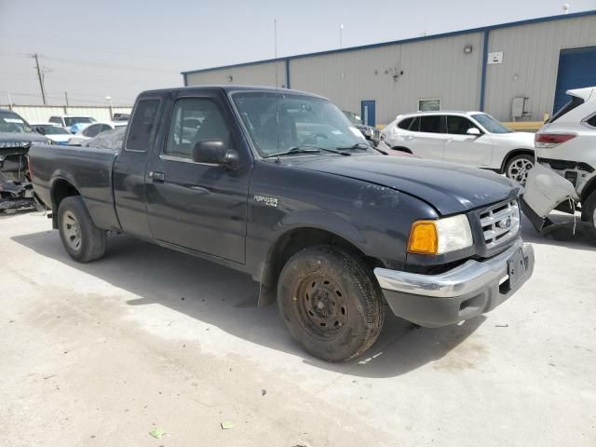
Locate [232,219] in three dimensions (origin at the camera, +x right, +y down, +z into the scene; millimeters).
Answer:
(-500, -32, 3346)

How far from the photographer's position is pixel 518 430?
7.76 ft

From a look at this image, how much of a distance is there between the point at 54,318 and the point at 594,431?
3993 mm

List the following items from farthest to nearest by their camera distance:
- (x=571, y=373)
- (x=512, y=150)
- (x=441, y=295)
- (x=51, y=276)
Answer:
(x=512, y=150), (x=51, y=276), (x=571, y=373), (x=441, y=295)

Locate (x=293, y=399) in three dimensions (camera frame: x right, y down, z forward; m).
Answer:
(-0.03, 1.07, 2.66)

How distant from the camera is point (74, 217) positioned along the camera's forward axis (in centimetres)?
502

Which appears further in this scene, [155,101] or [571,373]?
[155,101]

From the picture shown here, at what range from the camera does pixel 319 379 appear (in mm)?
2869

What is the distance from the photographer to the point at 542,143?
5.70 m

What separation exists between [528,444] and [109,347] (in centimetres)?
280

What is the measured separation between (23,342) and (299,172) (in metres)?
2.52

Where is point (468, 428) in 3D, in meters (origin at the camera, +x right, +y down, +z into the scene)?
(0.93, 1.12, 2.39)

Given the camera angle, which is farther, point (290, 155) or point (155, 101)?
point (155, 101)

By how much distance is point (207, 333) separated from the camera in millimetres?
3512

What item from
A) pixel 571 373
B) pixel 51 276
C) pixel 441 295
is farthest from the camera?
pixel 51 276

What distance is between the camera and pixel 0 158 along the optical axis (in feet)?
25.9

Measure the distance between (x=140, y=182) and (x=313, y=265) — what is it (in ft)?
6.79

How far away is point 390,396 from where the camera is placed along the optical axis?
8.82 feet

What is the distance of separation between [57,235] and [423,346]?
5777 mm

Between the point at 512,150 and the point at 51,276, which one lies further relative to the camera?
the point at 512,150

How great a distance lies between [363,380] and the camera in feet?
9.40

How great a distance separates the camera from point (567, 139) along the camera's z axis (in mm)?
5492

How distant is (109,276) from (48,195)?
1476 mm
